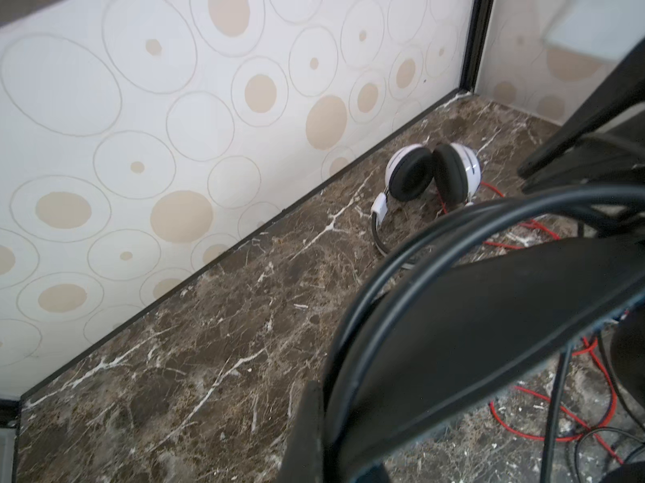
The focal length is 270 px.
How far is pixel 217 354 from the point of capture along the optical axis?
447mm

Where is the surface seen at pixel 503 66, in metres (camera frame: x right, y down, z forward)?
(0.439, -0.396, 0.641)

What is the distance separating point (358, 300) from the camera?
87 millimetres

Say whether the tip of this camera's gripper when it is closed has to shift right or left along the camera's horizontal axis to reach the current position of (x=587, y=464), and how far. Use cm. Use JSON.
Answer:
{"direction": "right", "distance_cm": 28.2}

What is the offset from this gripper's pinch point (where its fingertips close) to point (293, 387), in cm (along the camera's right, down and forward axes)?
(-4.4, 14.7, 29.9)

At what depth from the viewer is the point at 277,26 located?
1.369ft

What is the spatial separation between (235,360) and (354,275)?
0.23 m

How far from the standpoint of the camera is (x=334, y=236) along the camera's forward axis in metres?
0.52

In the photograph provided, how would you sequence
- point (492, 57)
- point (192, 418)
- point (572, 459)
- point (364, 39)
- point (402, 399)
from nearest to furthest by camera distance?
point (402, 399) < point (572, 459) < point (192, 418) < point (364, 39) < point (492, 57)

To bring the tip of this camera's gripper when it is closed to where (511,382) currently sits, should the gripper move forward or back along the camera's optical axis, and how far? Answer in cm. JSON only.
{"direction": "back", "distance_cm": 3.9}

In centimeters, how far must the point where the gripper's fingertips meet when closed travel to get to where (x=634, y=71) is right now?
17.8

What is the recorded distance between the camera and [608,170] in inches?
4.69

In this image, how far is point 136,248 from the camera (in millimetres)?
488

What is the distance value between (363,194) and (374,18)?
0.30 meters

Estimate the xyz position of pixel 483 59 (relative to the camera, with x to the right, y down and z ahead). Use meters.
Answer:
(0.407, -0.430, 0.671)

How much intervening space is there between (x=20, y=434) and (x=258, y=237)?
1.577ft

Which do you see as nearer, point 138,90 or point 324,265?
point 138,90

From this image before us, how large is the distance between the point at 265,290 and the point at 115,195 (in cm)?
26.9

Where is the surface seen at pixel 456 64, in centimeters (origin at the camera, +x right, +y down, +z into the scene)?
(34.4, -42.3, 68.1)

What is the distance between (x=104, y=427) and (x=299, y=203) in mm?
487

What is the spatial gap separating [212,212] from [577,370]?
60.4cm

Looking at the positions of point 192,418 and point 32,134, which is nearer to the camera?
point 32,134

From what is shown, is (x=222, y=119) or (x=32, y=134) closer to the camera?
(x=32, y=134)

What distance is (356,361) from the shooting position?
0.07 meters

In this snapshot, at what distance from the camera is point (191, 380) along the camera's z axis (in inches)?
17.08

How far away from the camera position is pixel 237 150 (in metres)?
0.49

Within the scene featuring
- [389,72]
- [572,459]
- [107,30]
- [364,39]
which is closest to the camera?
[572,459]
